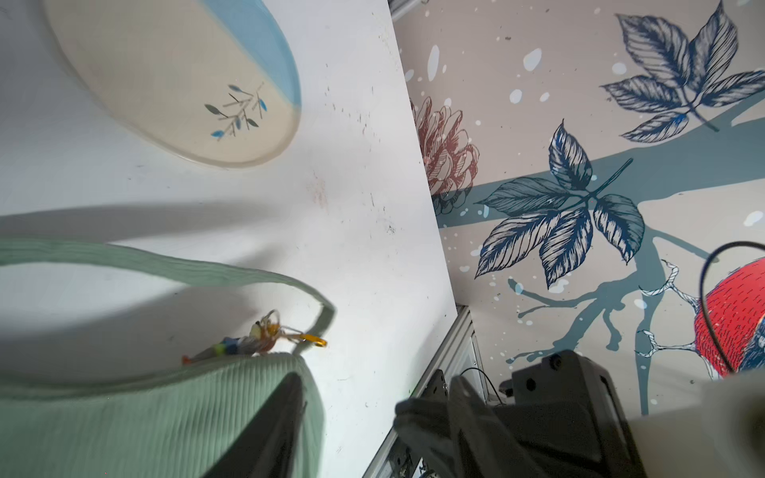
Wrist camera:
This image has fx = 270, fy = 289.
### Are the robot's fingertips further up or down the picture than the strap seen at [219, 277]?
down

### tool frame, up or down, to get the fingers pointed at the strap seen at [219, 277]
down

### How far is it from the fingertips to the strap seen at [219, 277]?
225 mm

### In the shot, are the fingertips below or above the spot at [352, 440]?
above

